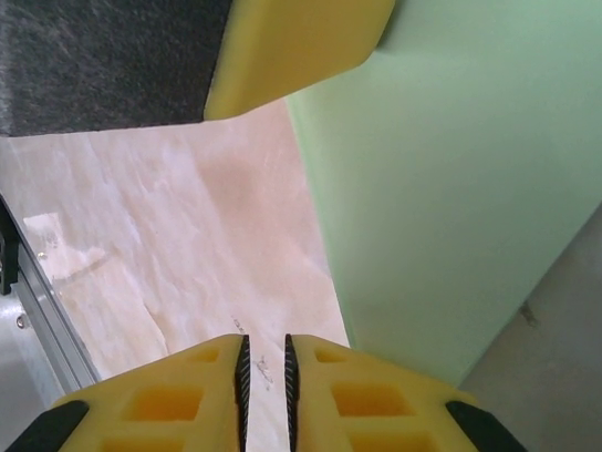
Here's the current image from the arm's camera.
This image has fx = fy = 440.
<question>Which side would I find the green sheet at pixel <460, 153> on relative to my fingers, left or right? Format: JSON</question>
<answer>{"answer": "right"}</answer>
